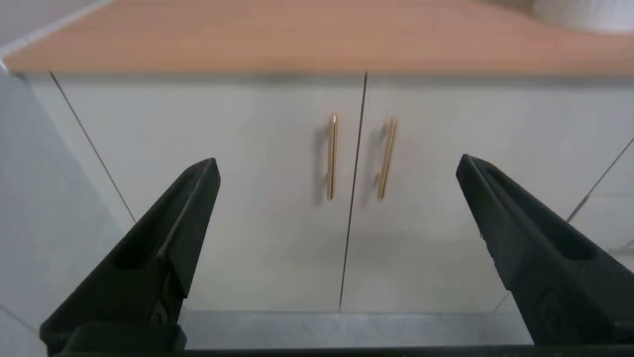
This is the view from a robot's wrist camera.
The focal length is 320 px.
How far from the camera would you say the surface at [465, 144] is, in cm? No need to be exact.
Close to 45 cm.

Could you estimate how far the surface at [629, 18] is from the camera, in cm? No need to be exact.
Depth: 42 cm.

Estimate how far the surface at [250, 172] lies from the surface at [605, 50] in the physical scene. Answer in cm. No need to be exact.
Close to 47 cm.

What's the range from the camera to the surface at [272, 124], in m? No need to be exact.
Approximately 0.42 m.

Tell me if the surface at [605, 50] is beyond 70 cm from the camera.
Nope

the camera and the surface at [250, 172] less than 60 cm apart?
Yep

